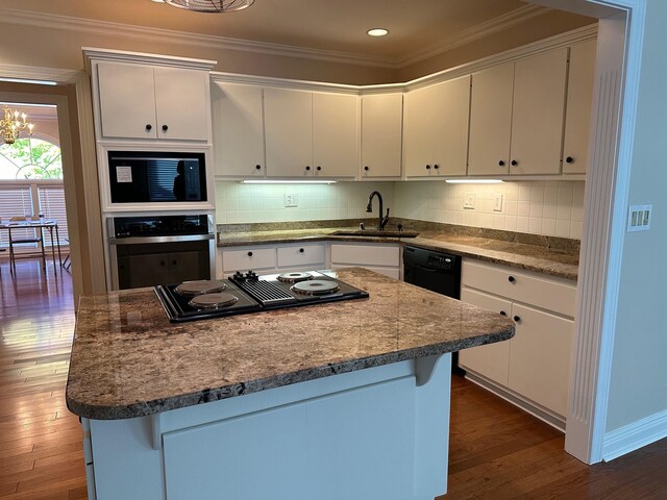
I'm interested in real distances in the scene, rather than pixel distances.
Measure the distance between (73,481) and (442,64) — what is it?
3765 millimetres

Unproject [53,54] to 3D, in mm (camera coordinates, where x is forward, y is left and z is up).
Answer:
(3168, 1970, 1375)

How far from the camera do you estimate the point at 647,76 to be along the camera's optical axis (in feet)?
6.61

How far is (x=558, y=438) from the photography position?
2.40 metres

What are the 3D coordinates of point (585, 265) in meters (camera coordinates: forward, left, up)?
(2.12, -1.18, -0.07)

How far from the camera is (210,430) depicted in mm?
1152

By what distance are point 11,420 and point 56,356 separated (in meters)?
0.97

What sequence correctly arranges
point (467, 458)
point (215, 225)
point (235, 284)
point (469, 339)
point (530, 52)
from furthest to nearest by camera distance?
point (215, 225)
point (530, 52)
point (467, 458)
point (235, 284)
point (469, 339)

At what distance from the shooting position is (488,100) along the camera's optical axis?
9.69 feet

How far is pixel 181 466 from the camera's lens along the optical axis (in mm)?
1130

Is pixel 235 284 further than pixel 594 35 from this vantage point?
No

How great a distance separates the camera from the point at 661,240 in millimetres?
2229

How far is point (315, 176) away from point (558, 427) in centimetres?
248

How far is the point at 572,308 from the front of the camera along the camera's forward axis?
2.27m

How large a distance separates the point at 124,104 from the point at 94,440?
2463 millimetres

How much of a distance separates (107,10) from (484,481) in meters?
3.56

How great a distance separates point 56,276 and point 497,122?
6.35m

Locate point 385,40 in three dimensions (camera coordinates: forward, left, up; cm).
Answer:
(364, -42, 170)

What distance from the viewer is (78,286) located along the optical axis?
4055mm

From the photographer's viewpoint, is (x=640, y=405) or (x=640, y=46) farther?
(x=640, y=405)

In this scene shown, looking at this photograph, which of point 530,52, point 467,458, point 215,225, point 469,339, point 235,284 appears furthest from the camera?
point 215,225

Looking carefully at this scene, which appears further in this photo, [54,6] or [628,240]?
[54,6]

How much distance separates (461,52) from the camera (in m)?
3.57
